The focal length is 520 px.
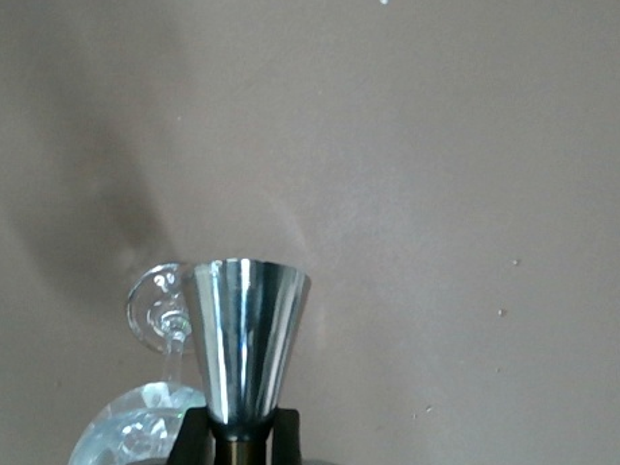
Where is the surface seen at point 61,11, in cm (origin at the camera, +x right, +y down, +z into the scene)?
(-12.7, -11.2, 26.2)

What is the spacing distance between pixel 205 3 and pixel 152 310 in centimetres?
18.6

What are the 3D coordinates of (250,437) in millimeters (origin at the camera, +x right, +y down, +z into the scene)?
(-17, 57, 141)

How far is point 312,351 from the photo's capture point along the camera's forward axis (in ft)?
1.197

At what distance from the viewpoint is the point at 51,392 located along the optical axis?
346 mm

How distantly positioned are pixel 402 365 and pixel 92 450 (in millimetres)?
226

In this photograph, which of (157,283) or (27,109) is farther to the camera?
(157,283)

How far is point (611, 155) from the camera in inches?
13.50

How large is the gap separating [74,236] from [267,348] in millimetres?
207

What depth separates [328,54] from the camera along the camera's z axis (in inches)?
11.50

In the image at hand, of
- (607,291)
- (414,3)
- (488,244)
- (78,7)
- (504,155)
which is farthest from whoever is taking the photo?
(607,291)

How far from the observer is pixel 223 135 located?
299 mm

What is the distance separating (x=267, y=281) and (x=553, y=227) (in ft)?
0.883

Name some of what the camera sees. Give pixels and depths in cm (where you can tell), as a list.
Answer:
- jigger (245, 330): 14.8 cm
- glass (132, 431)

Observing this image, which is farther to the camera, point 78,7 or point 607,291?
point 607,291

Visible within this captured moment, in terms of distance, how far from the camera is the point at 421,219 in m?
0.339

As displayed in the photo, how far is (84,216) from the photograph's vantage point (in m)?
0.303

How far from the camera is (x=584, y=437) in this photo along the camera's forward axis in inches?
17.36
